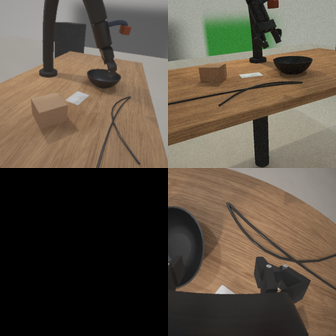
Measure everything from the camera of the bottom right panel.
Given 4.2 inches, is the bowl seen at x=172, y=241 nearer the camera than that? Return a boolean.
false
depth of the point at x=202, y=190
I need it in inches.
8.8
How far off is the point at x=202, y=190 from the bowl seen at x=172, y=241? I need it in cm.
12.9
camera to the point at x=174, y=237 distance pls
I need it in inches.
8.6
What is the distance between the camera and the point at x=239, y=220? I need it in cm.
23.3
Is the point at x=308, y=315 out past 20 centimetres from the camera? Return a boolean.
true
